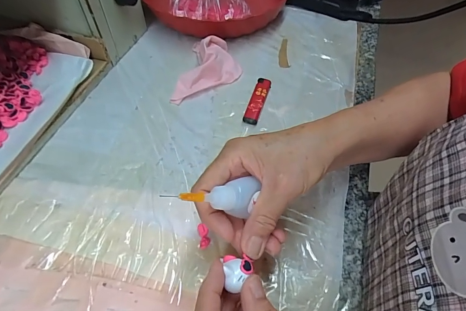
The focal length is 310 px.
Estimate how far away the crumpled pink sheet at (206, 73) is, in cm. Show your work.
Opposite edges: (170, 99), (242, 70)
True span ≈ 10.4 cm
Apparent span = sqrt((242 - 170)^2 + (99 - 70)^2) = 78 px
Distance = focal length * true span / apparent span = 310 * 10.4 / 78 = 41.3 cm
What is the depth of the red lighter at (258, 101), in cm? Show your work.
Opposite edges: (266, 78), (248, 124)
True span ≈ 6.2 cm
Apparent span = sqrt((266 - 248)^2 + (124 - 78)^2) = 49 px
Distance = focal length * true span / apparent span = 310 * 6.2 / 49 = 39.2 cm
